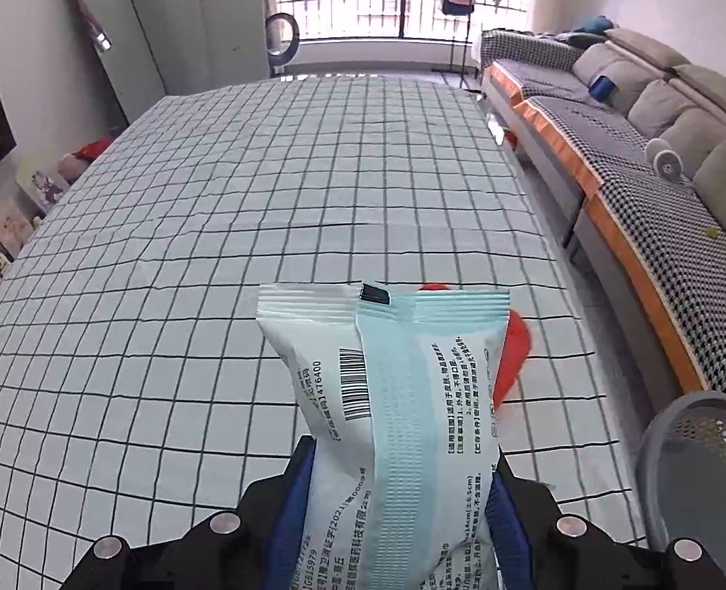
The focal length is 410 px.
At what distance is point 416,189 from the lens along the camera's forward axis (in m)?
0.552

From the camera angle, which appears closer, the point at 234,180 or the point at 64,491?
the point at 64,491

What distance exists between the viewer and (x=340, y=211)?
0.516 metres

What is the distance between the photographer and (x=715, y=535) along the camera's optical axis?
1.098ft

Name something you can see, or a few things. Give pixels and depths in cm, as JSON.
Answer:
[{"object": "checked tablecloth", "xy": [198, 217], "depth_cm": 52.2}, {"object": "pale blue wet-wipe pack", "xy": [391, 465], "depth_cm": 9.2}]

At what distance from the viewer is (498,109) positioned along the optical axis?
229.9cm

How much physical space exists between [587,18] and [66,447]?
3827 millimetres

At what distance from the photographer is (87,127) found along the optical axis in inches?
60.31

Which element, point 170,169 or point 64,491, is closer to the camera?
point 64,491

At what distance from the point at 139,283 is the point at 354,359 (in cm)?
42.9

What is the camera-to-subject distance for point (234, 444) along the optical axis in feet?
1.007

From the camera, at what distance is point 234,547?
6.6 cm

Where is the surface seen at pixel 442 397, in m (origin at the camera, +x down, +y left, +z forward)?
(0.026, -0.021, 0.103)

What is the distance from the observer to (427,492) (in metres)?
0.092

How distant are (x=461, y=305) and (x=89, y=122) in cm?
216.6

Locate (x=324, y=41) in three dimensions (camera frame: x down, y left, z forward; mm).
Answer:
(-2294, 394, 3168)

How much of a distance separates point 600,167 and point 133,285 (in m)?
1.432

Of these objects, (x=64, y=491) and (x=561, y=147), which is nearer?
(x=64, y=491)
